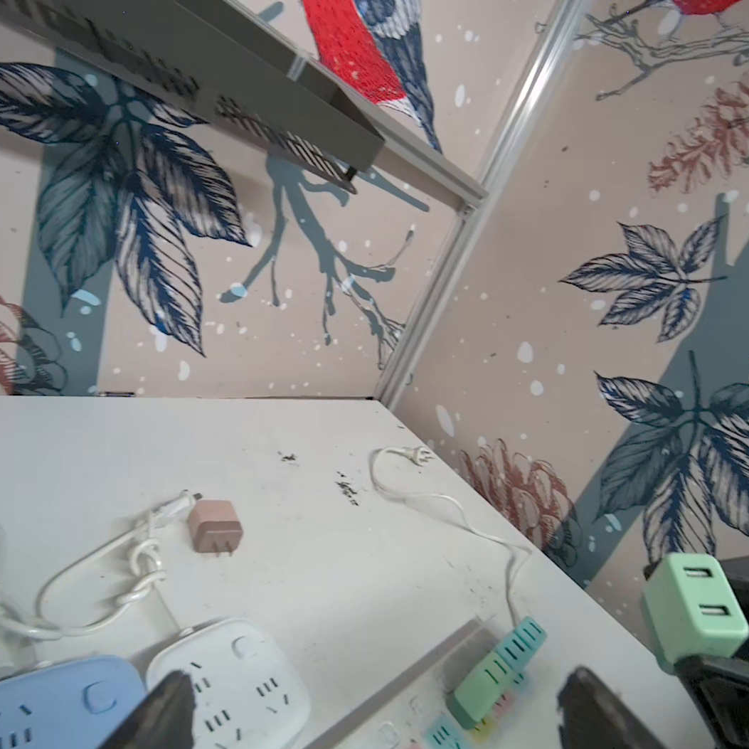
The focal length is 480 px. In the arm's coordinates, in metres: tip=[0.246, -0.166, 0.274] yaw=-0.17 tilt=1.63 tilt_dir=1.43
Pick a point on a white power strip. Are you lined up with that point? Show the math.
White power strip: at (252, 703)
Where the gripper would land, going straight down: below the image
Error right in the image ~ 0.014 m
Error up in the image ~ 0.169 m
Image right, in the arm's axes = (cos(yaw), sin(yaw)) = (cos(-0.17), sin(-0.17)) = (0.986, -0.169)
Image up, in the arm's axes = (-sin(yaw), cos(yaw)) = (0.169, 0.986)
Move = error right * image right + error up * image up = 0.014 * (0.986, -0.169) + 0.169 * (0.169, 0.986) = (0.042, 0.164) m
Goal = tip + move = (0.246, -0.166) + (0.042, 0.164) = (0.288, -0.002) m
Distance to move = sqrt(0.042**2 + 0.164**2) = 0.169 m
Lined up (within 0.02 m)? 0.169 >= 0.02, so no
